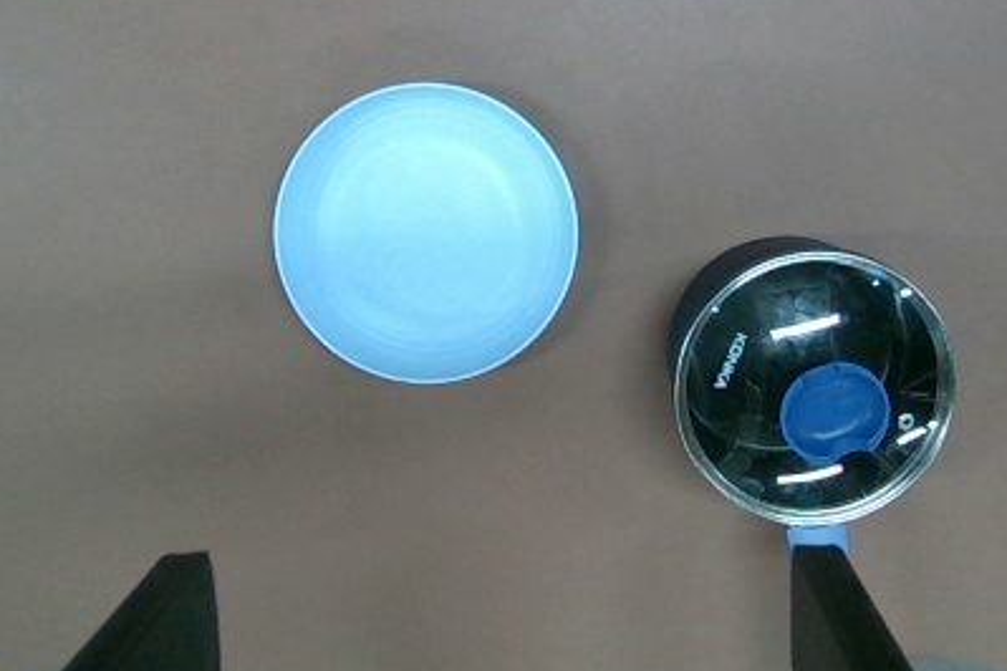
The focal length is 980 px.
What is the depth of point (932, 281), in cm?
66.3
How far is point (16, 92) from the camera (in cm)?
64.9
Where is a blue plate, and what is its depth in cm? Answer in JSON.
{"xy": [425, 230], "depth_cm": 66.2}
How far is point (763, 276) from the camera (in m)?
0.560
